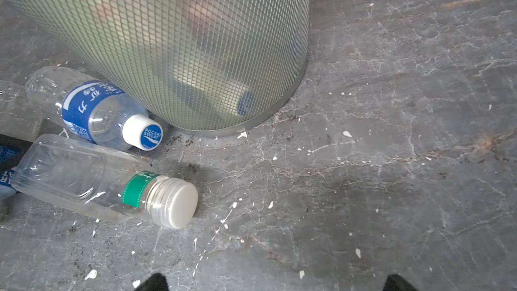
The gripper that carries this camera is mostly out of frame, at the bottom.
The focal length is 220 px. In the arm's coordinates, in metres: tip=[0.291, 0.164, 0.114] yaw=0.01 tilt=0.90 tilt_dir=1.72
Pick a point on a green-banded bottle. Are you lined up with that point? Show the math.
Green-banded bottle: at (87, 178)
Where the gripper would land if lowered straight down: (295, 272)
Offset right in the picture ≈ -0.173 m
Offset up in the picture ≈ 0.072 m
Picture right, in the arm's axes = (cos(yaw), sin(yaw)) = (cos(0.01), sin(0.01)) = (1.000, 0.010)
Picture up, in the arm's axes = (-sin(yaw), cos(yaw)) = (-0.010, 1.000)
Move = offset right * picture right + offset up * picture up = -0.173 * (1.000, 0.010) + 0.072 * (-0.010, 1.000) = (-0.174, 0.070) m
Goal = tip + move = (0.291, 0.164) + (-0.174, 0.070) = (0.117, 0.234) m
Distance to move = sqrt((-0.174)^2 + 0.070^2) = 0.188 m
Lined up (within 0.02 m)? 0.188 >= 0.02, so no
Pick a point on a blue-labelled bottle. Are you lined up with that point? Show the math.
Blue-labelled bottle: at (94, 110)
Where the gripper would land if lowered straight down: (295, 272)
Offset right in the picture ≈ -0.182 m
Offset up in the picture ≈ 0.135 m
Picture right, in the arm's axes = (cos(yaw), sin(yaw)) = (cos(0.01), sin(0.01)) = (1.000, 0.010)
Picture up, in the arm's axes = (-sin(yaw), cos(yaw)) = (-0.010, 1.000)
Move = offset right * picture right + offset up * picture up = -0.182 * (1.000, 0.010) + 0.135 * (-0.010, 1.000) = (-0.183, 0.133) m
Goal = tip + move = (0.291, 0.164) + (-0.183, 0.133) = (0.108, 0.297) m
Distance to move = sqrt((-0.183)^2 + 0.133^2) = 0.226 m
Lined up (within 0.02 m)? 0.226 >= 0.02, so no
